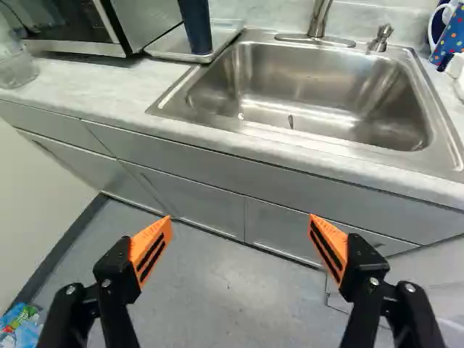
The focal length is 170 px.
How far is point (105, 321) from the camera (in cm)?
8.5
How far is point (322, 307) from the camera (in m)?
0.91
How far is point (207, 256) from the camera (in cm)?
106.1
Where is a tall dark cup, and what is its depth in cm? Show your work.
Pixel: (193, 10)
Edges: (185, 27), (209, 25)
Size in pixels = √((209 − 185)² + (27 − 25)²) = 24 px
True size ≈ 7.2 cm
Depth = focal length × true size ÷ size in pixels = 170 × 7.2 ÷ 24 = 51.0 cm
